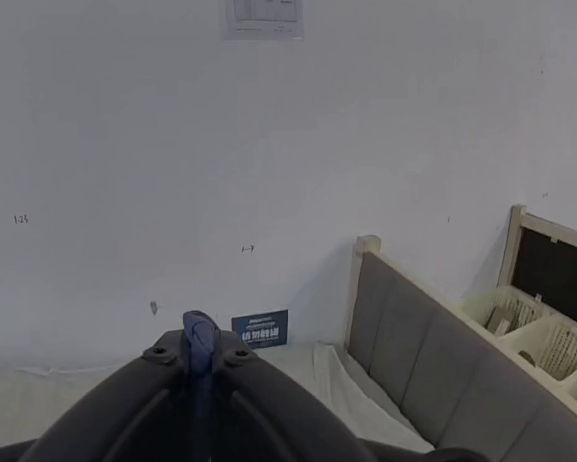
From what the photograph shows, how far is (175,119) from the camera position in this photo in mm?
805

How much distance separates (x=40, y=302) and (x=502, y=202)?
1692 mm

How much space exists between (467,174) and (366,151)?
476mm

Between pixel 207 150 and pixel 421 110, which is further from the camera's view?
pixel 421 110

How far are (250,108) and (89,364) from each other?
0.888 metres

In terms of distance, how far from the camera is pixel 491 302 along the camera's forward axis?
4.783 feet

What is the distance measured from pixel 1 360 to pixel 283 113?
114.2cm

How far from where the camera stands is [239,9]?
0.773m

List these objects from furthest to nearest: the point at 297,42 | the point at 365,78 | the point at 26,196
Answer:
the point at 365,78
the point at 297,42
the point at 26,196

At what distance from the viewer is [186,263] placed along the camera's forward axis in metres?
0.932

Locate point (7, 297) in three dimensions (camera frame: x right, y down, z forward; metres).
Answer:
(-0.771, 0.223, 0.774)

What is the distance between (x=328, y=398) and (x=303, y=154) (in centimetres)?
63.6

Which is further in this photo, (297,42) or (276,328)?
(276,328)

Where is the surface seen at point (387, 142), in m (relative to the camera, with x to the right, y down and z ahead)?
(0.308, -0.256, 1.042)

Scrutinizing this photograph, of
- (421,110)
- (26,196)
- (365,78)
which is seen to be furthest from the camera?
(421,110)

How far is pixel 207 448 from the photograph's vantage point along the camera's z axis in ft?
0.300

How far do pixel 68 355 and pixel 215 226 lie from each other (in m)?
0.605

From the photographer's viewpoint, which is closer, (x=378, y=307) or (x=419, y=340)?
(x=419, y=340)

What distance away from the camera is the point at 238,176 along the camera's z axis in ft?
2.983

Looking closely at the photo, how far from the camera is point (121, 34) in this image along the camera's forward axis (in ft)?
2.261

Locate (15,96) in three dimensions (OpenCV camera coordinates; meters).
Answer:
(-0.655, -0.317, 0.635)

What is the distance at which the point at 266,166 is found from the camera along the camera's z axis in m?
0.928

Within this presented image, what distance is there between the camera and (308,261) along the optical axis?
1064mm
